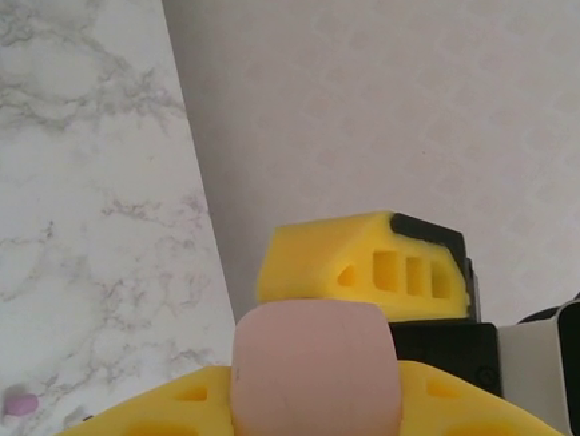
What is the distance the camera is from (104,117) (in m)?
0.53

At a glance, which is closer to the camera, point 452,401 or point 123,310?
point 452,401

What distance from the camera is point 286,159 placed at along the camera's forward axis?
717 millimetres

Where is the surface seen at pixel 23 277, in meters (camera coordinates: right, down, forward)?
(-0.202, 0.045, 0.398)

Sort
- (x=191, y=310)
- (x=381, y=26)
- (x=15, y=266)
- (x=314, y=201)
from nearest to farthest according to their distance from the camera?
(x=15, y=266) → (x=191, y=310) → (x=381, y=26) → (x=314, y=201)

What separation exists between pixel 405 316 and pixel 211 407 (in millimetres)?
71

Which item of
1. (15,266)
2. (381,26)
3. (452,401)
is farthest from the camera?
(381,26)

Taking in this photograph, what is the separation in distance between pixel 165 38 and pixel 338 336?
25.76 inches

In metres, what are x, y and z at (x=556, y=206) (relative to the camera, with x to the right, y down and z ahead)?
(0.319, -0.014, 0.610)

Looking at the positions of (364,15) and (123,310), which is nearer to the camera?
(123,310)

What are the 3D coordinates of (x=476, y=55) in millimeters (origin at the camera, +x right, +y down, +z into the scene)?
(223, -194, 621)

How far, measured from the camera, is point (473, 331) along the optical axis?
164 millimetres

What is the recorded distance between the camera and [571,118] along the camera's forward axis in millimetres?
594

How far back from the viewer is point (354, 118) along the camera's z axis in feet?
2.23

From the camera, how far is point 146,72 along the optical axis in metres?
0.61

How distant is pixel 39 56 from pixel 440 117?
443mm

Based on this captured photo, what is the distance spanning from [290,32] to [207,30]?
121 mm

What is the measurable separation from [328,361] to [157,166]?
1.791 feet

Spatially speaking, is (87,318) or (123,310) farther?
(123,310)

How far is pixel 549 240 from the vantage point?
2.024 ft

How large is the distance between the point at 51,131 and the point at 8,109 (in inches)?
1.67

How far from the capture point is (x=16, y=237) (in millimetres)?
399

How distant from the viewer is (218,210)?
757mm
